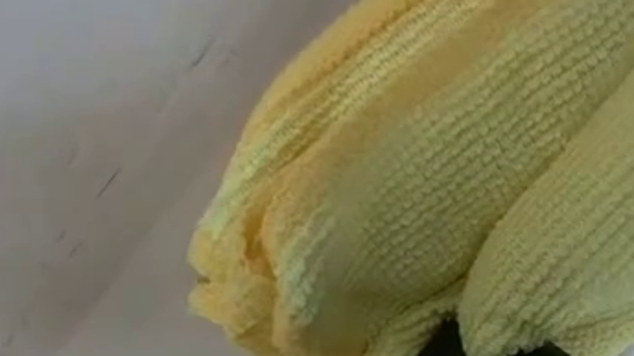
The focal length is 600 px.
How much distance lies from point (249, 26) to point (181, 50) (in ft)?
0.04

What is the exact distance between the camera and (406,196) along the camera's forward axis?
0.297 ft

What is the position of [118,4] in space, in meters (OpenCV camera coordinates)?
(-0.028, -0.025, 0.096)

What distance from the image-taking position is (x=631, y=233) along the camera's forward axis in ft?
0.27

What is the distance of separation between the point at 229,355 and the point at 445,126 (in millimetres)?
57

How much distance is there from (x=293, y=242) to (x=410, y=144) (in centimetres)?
2.3

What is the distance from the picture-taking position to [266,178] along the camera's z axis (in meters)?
0.10

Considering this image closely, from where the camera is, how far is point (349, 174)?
91mm

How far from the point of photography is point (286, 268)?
0.09 m

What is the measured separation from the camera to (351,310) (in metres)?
0.10

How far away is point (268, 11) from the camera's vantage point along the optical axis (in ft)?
0.32

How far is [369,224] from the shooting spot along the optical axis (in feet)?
0.30

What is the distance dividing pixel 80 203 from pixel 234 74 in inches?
1.28

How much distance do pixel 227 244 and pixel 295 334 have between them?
0.02 m

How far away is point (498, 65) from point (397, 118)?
17 millimetres

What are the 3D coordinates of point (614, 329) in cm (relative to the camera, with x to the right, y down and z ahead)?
(4.8, 2.4, 8.8)

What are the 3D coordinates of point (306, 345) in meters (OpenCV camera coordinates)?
(-0.002, 0.027, 0.096)

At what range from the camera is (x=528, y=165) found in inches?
3.56
